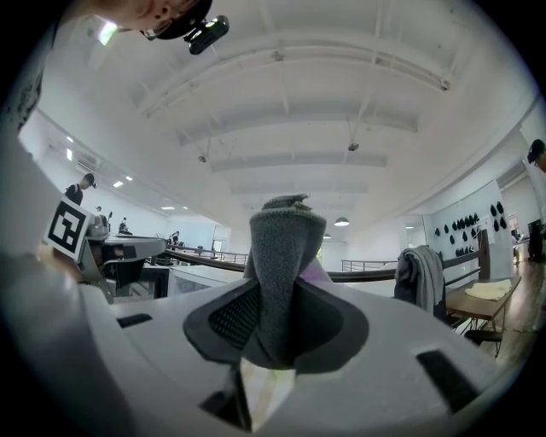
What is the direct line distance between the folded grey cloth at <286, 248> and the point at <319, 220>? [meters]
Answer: 0.03
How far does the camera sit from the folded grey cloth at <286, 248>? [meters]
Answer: 0.09
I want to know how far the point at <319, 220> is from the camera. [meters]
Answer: 0.09
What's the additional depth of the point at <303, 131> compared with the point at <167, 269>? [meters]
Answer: 2.06
